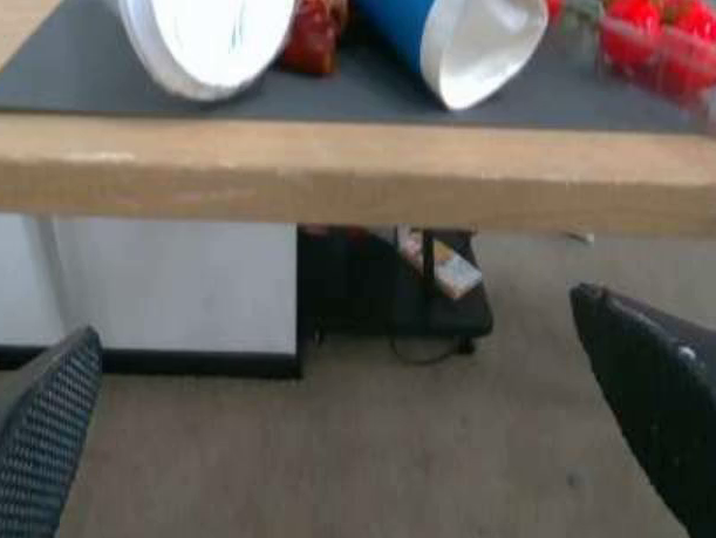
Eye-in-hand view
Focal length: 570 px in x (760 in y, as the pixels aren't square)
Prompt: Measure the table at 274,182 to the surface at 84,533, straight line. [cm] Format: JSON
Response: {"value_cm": 85.6}

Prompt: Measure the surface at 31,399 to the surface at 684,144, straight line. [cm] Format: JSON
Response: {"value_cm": 27.0}

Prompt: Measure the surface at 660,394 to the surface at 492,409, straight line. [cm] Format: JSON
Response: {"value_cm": 111.3}

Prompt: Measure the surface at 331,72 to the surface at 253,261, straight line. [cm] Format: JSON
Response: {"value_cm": 77.0}

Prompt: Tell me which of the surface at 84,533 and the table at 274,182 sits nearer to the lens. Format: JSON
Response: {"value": "table at 274,182"}

